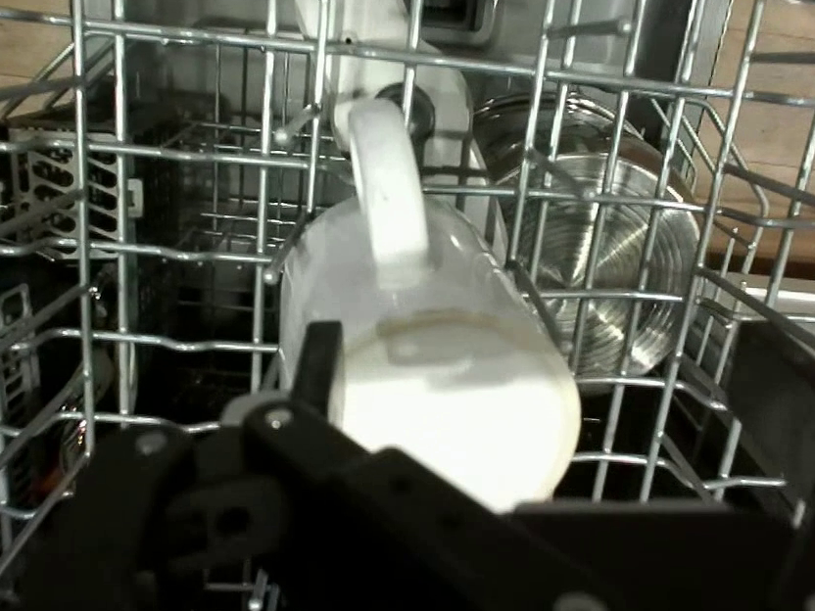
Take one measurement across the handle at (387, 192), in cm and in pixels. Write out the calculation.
Physical size ~ 1.5 cm
Edge pixels: (358, 198), (419, 186)
Size in the image = sqrt((419 - 358)**2 + (198 - 186)**2) = 62 px
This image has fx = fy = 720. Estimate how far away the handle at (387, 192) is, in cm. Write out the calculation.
Distance from the camera = focal length * physical size / size in the image = 720 * 1.5 / 62 = 17.4 cm
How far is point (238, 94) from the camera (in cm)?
68.4
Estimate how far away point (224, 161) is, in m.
0.294
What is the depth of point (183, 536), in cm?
11.0
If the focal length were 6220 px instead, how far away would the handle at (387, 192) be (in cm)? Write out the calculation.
Distance from the camera = focal length * physical size / size in the image = 6220 * 1.5 / 62 = 150.5 cm
